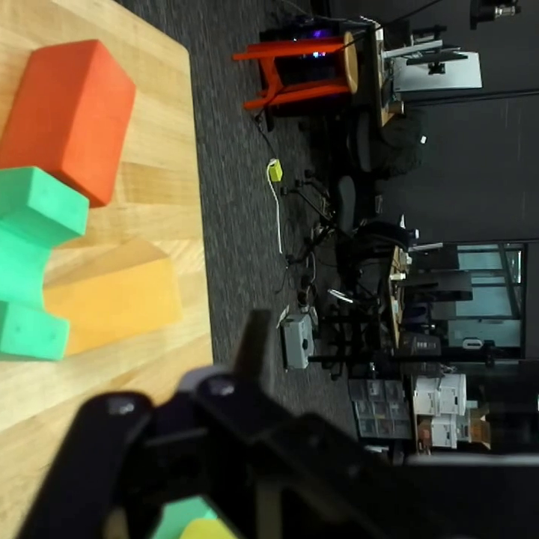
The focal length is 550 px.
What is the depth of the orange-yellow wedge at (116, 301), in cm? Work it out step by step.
True size ≈ 4.8 cm
Endpoints: (98, 258), (131, 337)
Size in pixels = √((131 - 98)² + (337 - 258)²) = 86 px
Distance = focal length × true size / size in pixels = 550 × 4.8 / 86 = 30.7 cm
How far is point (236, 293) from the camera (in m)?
3.047
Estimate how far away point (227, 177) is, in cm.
297.7
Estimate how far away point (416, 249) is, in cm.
523.0
